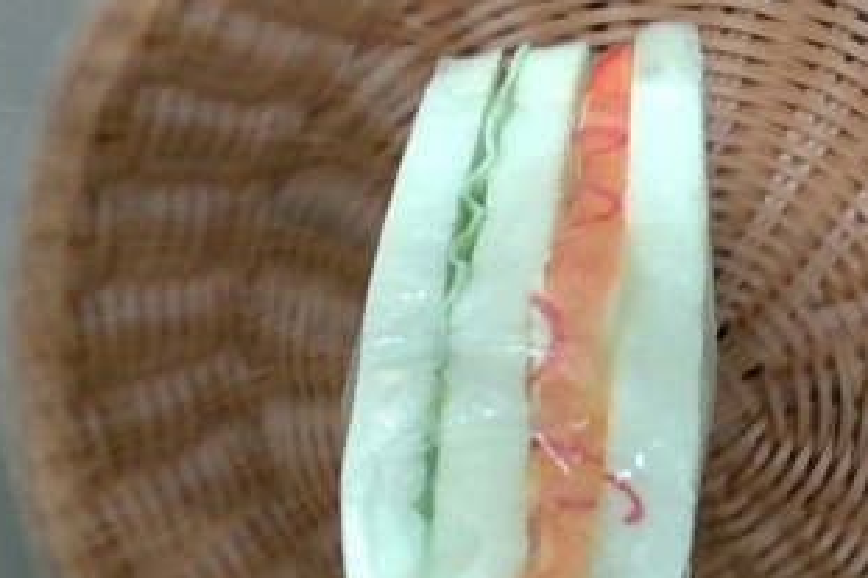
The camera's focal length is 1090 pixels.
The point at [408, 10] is 1.5 centimeters above the table.
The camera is 26.8 centimeters above the table.
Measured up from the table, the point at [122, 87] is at 5.3 centimeters.
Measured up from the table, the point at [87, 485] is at 4.9 centimeters.
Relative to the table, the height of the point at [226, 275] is 1.8 centimeters.
